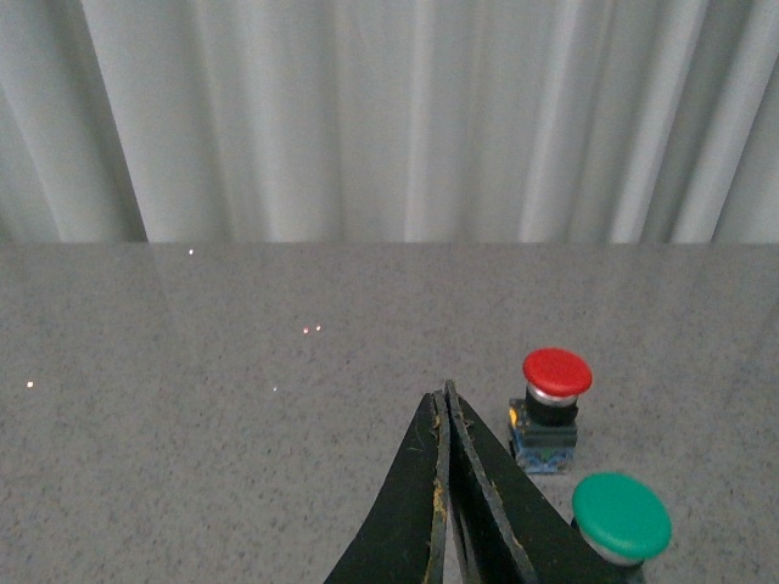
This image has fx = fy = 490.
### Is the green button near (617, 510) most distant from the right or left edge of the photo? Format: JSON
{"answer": "left"}

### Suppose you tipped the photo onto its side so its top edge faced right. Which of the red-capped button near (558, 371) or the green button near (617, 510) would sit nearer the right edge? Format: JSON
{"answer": "the red-capped button"}

